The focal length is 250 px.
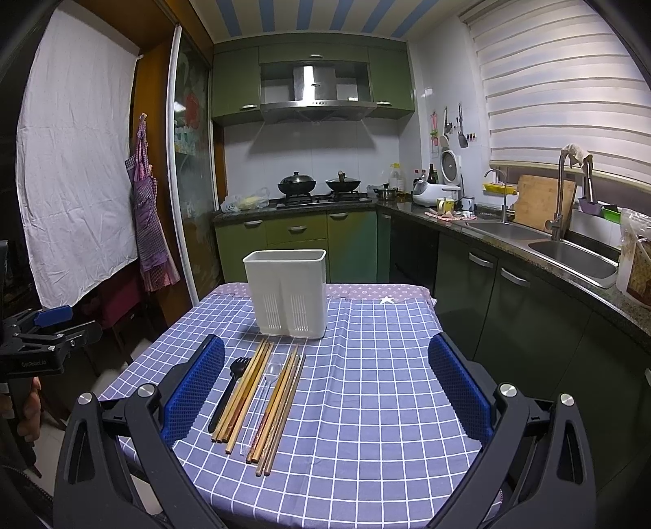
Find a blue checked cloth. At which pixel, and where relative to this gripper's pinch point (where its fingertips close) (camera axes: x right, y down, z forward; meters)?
(387, 366), offset (0.103, 0.123, 0.248)

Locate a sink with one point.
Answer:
(570, 252)

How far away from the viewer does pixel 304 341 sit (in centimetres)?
46.3

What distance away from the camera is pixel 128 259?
3.626ft

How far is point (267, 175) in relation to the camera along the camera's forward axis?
7.283 ft

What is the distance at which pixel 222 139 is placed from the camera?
6.596ft

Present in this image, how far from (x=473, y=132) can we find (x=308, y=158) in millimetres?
1489

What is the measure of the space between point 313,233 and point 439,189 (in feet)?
3.247

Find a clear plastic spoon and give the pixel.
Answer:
(265, 391)

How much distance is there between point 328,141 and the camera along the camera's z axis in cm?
218.8

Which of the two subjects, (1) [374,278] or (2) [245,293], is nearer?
(2) [245,293]

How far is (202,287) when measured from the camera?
5.031ft

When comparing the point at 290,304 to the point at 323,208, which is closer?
the point at 290,304

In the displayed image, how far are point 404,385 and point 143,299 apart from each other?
65.78 inches

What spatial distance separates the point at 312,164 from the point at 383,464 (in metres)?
2.370

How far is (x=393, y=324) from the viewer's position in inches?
19.40

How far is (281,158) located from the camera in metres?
2.188

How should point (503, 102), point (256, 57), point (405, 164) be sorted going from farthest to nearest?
point (405, 164) > point (256, 57) > point (503, 102)

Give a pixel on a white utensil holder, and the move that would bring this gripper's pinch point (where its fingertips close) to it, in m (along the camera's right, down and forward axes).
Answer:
(288, 292), offset (-0.063, 0.005, 0.309)

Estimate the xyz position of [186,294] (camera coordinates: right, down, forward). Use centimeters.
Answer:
(-85.9, 15.7, 140.3)

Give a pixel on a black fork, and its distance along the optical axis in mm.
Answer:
(228, 391), 337 mm

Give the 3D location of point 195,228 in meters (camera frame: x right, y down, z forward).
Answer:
(-0.838, -0.265, 1.477)
